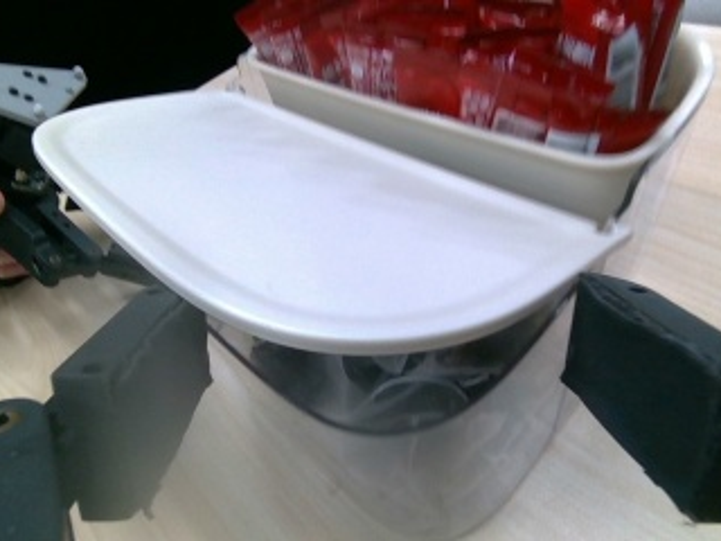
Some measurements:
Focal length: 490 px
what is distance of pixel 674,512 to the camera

18.4 centimetres.

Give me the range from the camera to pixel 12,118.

25.4 centimetres.

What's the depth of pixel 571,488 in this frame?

19.5 centimetres.

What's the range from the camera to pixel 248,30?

19.0 centimetres.

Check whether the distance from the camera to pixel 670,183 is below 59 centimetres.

Yes.

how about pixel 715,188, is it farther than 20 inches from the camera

No.

